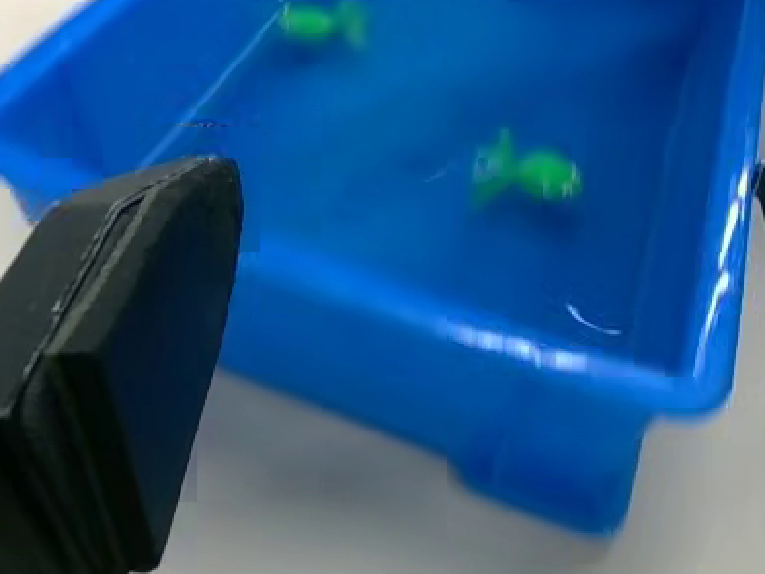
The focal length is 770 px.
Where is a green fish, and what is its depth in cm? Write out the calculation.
Location: (545, 172)
Edge pixels: (474, 166), (574, 164)
Size in the image = √((574 - 474)² + (166 - 164)²) = 100 px
True size ≈ 3.6 cm
Distance from the camera = focal length × true size / size in the image = 770 × 3.6 / 100 = 27.7 cm
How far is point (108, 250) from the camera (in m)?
0.07
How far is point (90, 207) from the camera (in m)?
0.07
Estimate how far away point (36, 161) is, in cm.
19.1
